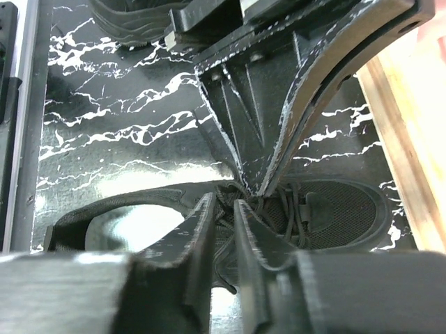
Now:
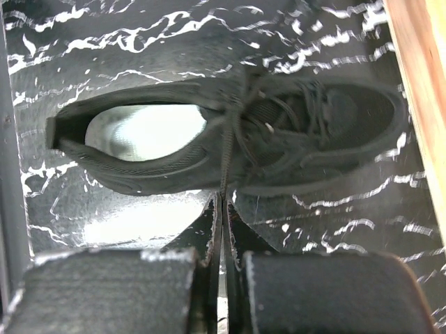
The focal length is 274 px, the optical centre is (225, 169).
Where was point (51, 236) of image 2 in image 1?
hidden
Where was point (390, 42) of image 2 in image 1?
[376, 137]
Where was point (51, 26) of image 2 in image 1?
[79, 122]
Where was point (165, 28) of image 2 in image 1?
[171, 125]
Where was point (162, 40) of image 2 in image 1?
[167, 135]
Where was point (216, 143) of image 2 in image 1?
hidden
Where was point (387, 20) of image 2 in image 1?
[372, 119]
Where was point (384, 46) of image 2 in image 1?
[370, 141]
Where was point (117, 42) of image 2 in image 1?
[130, 136]
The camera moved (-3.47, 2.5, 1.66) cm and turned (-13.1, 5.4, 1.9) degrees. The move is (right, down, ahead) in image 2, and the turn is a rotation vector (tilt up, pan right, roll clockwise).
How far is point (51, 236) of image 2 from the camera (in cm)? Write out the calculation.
In image 1: hidden, so can't triangulate
Depth by eye ≈ 27.3 cm
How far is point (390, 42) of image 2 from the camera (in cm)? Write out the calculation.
In image 1: (376, 137)
Lens distortion: small
With the camera's turn undone = (376, 137) rotated by (13.1, -5.4, -1.9) degrees = (349, 69)
Parallax in x = 349 - 390 = -41 px
Pixels from centre = 349 - 225 = 124 px
Depth = (focal length * move right - pixels from centre * move ahead) / parallax = (274 * (-3.47) - 124 * 1.66) / (-41) = (-950.78 - 205.84) / (-41) = -1156.62 / (-41) = 28.2 cm
